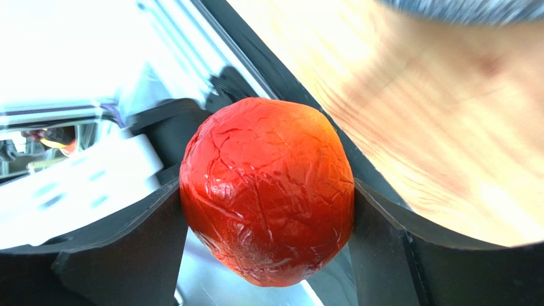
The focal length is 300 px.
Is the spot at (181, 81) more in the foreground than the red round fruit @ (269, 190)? Nope.
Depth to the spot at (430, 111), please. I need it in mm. 242 millimeters.
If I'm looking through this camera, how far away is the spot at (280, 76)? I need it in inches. 13.1 inches.
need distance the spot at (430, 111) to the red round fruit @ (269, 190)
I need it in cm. 19.3 centimeters.
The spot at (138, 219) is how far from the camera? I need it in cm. 9.3 centimeters.
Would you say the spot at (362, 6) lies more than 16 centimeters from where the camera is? Yep.
